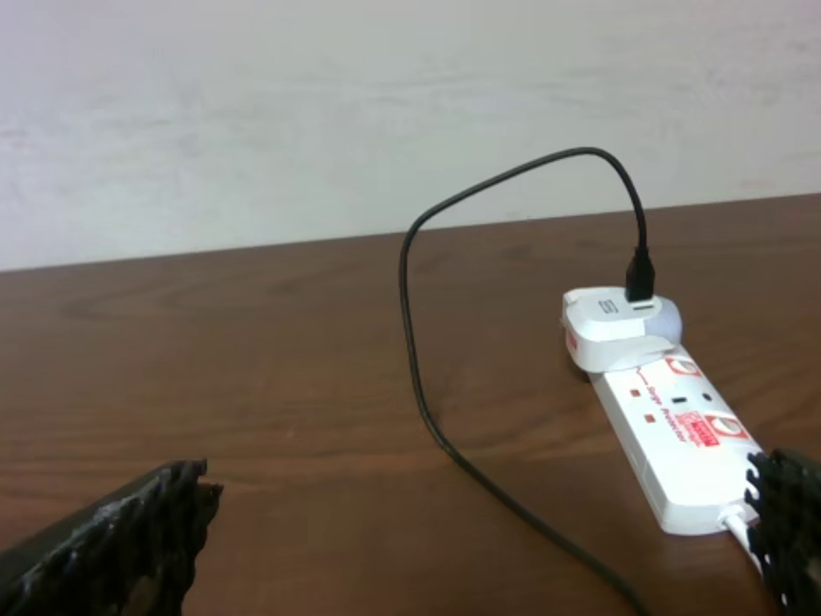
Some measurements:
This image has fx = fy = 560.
If a hand at the photo's centre retreats from the black plug, does it go right or left? left
Compared with the left side of the image, does the right side show less or more of the black plug? more
